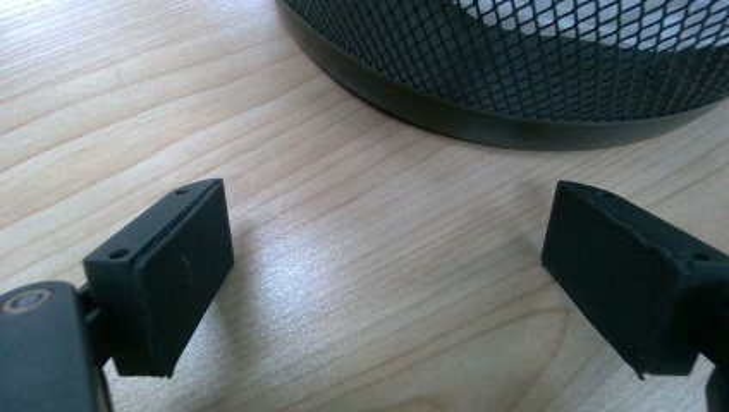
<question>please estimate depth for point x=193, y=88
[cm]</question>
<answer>12.0</answer>
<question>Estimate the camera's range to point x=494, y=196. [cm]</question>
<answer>10.6</answer>
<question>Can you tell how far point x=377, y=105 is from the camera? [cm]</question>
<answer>11.4</answer>
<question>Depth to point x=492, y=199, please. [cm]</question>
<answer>10.6</answer>
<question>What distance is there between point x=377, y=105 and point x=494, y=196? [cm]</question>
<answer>4.4</answer>
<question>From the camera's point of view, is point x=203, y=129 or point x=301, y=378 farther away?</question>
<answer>point x=203, y=129</answer>
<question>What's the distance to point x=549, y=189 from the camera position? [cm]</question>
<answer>10.7</answer>
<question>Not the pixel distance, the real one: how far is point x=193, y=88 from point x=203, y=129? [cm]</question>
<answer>1.7</answer>
